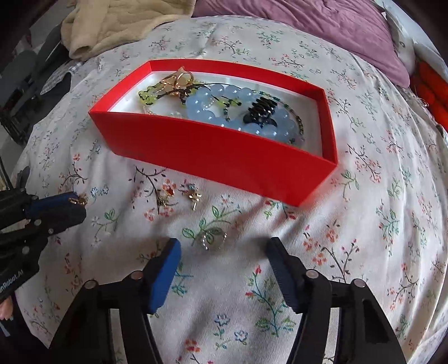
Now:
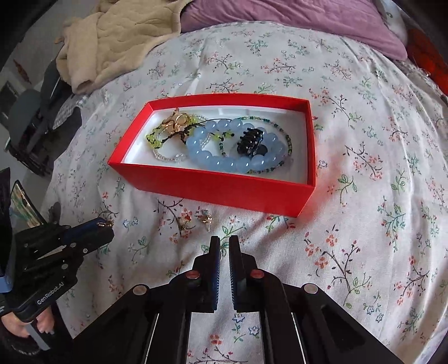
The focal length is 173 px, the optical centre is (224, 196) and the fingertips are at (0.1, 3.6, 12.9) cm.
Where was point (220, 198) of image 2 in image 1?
[215, 171]
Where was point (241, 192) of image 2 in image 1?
[245, 163]
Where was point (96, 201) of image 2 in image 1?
[65, 163]
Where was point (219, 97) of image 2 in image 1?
[230, 66]
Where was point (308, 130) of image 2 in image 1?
[322, 113]
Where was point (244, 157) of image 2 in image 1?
[254, 124]
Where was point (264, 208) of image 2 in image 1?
[263, 191]
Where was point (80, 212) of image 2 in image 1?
[47, 175]
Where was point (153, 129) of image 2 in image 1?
[148, 87]
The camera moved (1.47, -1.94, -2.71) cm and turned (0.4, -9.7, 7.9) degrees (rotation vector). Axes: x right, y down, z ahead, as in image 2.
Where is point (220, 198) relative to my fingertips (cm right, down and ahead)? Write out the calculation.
In image 1: (215, 171)
Lens distortion: small
With the camera's turn undone = (215, 171) rotated by (-0.4, 9.7, -7.9) degrees = (241, 172)
Disparity in y = 172 - 198 = -26 px
Pixels from centre = 172 - 196 = -24 px
Depth = (focal length * move down - pixels from centre * move ahead) / disparity = (173 * (-1.94) - (-24) * (-2.71)) / (-26) = (-335.62 - 65.04) / (-26) = -400.66 / (-26) = 15.4 cm
Right of the camera = (x - centre x) * depth / focal length = (220 - 224) * 15.4 / 173 = -0.4 cm
Down from the camera = (y - centre y) * depth / focal length = (198 - 196) * 15.4 / 173 = 0.2 cm
From the fingertips = (right, down, depth) - fingertips = (-0.4, 0.2, 15.4) - (0.1, 3.6, 12.9) = (-0.5, -3.4, 2.5) cm
Between the fingers? no
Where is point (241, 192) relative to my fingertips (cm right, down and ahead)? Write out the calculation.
In image 1: (245, 163)
Lens distortion: small
With the camera's turn undone = (245, 163) rotated by (-0.4, 9.7, -7.9) degrees = (271, 158)
Disparity in y = 158 - 192 = -34 px
Pixels from centre = 158 - 196 = -38 px
Depth = (focal length * move down - pixels from centre * move ahead) / disparity = (173 * (-1.94) - (-38) * (-2.71)) / (-34) = (-335.62 - 102.98) / (-34) = -438.6 / (-34) = 12.9 cm
Right of the camera = (x - centre x) * depth / focal length = (241 - 224) * 12.9 / 173 = 1.3 cm
Down from the camera = (y - centre y) * depth / focal length = (192 - 196) * 12.9 / 173 = -0.3 cm
From the fingertips = (right, down, depth) - fingertips = (1.3, -0.3, 12.9) - (0.1, 3.6, 12.9) = (1.2, -3.9, 0.0) cm
Between the fingers? no
